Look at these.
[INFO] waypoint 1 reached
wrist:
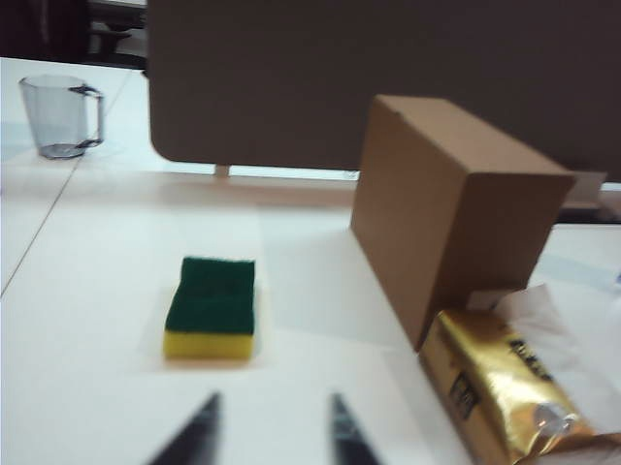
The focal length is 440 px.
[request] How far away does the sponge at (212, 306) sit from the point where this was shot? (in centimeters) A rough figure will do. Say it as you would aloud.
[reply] Thirty-seven centimetres
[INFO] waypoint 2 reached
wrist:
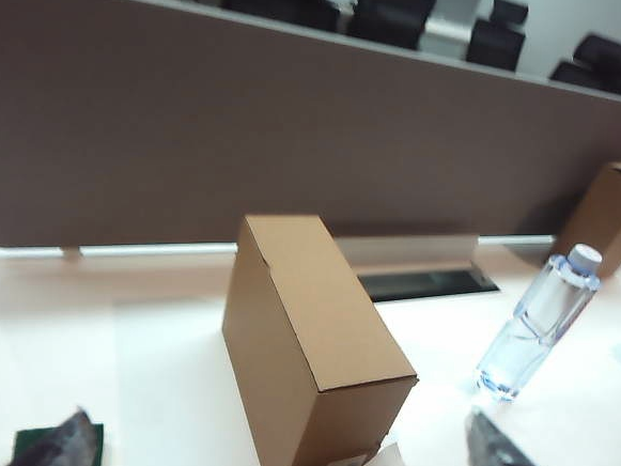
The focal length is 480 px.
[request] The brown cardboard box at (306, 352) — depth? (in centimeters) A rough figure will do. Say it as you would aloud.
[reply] Thirty-nine centimetres
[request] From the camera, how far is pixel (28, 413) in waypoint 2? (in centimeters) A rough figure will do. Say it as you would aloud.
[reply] Forty-seven centimetres
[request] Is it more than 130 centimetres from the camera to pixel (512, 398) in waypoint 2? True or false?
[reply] False
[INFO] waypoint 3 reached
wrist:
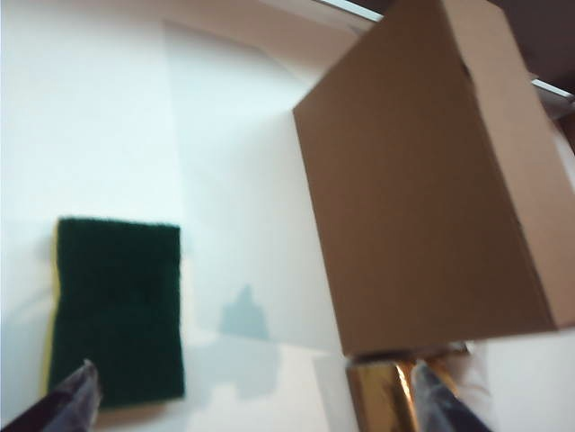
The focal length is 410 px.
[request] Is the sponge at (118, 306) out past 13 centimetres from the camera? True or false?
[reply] True
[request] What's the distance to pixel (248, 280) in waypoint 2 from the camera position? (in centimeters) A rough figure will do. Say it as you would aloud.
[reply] Fifty-one centimetres
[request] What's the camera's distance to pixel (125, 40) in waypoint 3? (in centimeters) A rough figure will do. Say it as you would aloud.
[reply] Thirty-three centimetres
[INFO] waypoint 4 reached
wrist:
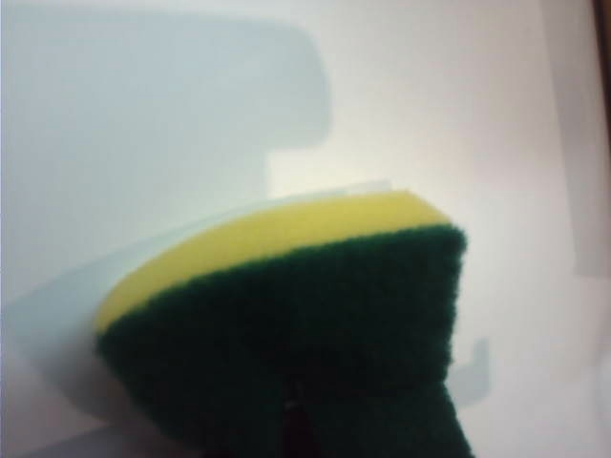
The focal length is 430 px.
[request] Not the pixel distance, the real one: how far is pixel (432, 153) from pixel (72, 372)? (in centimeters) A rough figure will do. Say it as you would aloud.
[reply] Ten centimetres
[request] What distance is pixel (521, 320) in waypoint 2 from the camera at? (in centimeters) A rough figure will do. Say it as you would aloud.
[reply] Fifty-nine centimetres
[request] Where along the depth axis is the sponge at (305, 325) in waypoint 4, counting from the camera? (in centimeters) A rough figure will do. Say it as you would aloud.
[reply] Eight centimetres
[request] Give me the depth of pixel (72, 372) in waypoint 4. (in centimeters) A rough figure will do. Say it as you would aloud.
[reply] Nine centimetres
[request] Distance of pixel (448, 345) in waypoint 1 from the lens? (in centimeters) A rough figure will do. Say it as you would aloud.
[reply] Thirty-five centimetres
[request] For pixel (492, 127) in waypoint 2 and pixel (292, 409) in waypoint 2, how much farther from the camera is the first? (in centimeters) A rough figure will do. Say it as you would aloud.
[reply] Thirty-seven centimetres
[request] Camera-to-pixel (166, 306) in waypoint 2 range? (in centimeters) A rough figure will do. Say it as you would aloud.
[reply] Sixty-three centimetres
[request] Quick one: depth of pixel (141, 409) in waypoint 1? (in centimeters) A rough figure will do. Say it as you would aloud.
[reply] Thirty-one centimetres
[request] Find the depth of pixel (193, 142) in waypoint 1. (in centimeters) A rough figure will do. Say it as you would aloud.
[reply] Sixty-four centimetres
